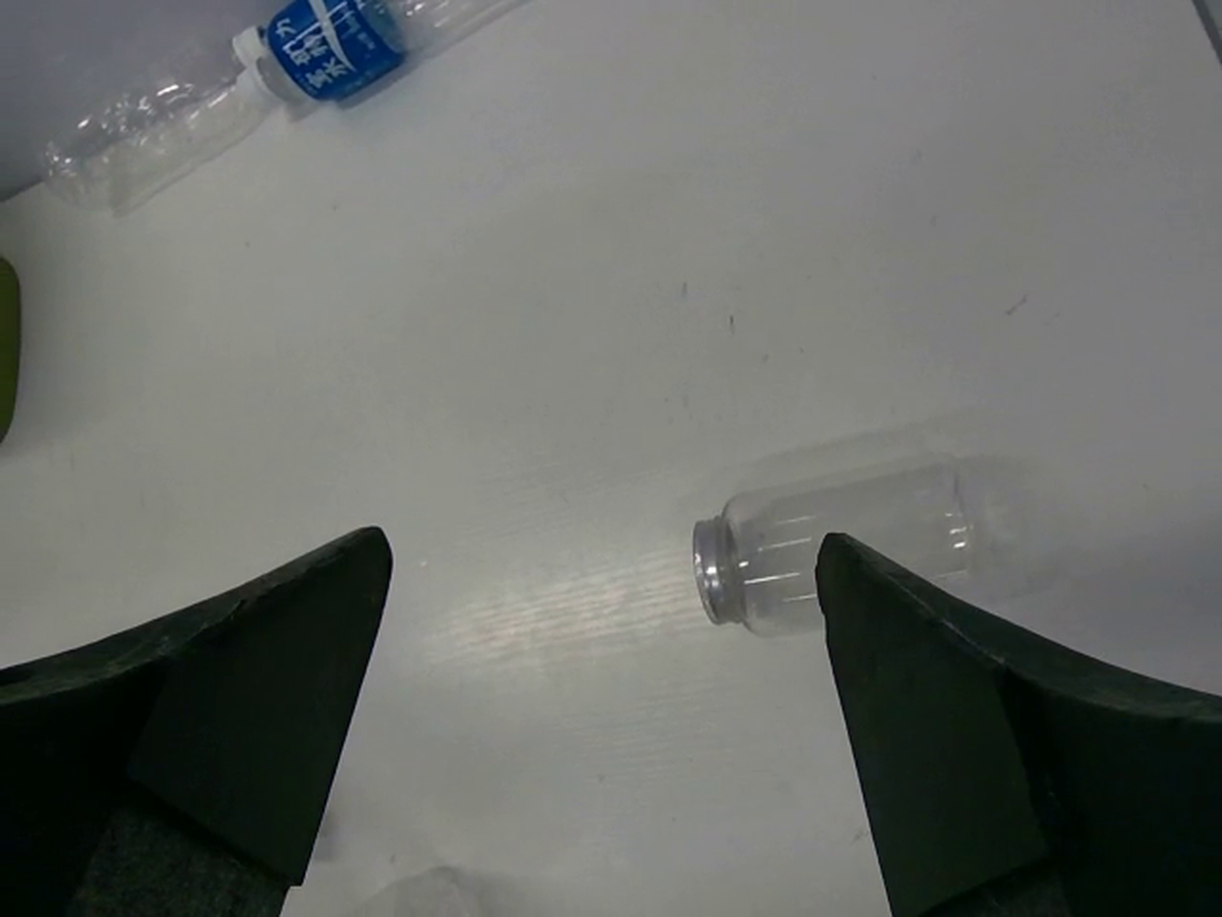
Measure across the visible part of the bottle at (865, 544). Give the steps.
Real span ≈ 14.7 cm
Edge pixels: (696, 576), (979, 523)
Span in the image = √((979 - 696)² + (576 - 523)²) = 288 px
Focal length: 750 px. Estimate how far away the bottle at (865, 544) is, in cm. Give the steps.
Depth = focal length · real span / span in the image = 750 · 14.7 / 288 = 38.3 cm
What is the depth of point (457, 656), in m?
0.454
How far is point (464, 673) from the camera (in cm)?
45.0
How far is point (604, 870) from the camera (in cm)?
40.6
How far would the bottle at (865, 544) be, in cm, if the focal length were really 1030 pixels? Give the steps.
Depth = focal length · real span / span in the image = 1030 · 14.7 / 288 = 52.6 cm
